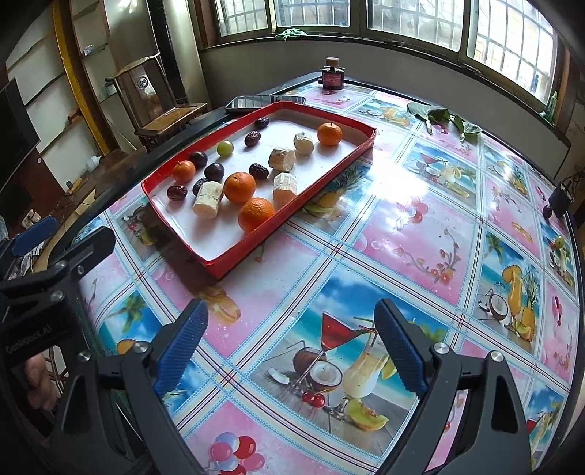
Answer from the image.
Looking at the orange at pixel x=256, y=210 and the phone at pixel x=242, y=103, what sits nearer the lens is the orange.
